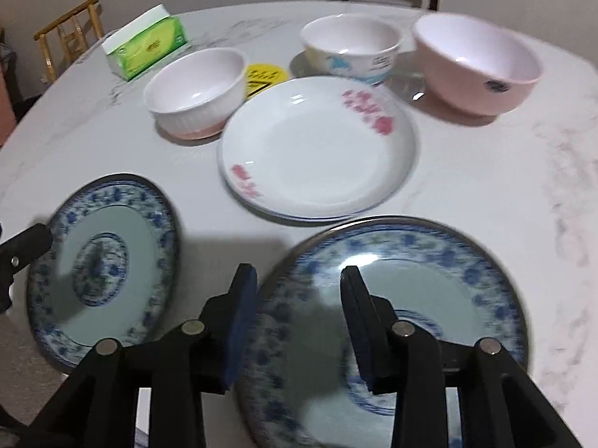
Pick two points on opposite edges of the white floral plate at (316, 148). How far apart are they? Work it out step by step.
Physical span ≈ 16.8 cm
Opposite edges: (220, 148), (415, 148)
Span in the image = 415 − 220 = 195 px
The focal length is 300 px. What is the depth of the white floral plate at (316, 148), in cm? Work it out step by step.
Depth = focal length × physical span / span in the image = 300 × 16.8 / 195 = 25.8 cm
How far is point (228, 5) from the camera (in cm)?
104.1
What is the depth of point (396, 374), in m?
0.06
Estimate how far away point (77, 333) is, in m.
0.18
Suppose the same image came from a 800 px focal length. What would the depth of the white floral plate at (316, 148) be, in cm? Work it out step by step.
Depth = focal length × physical span / span in the image = 800 × 16.8 / 195 = 68.9 cm
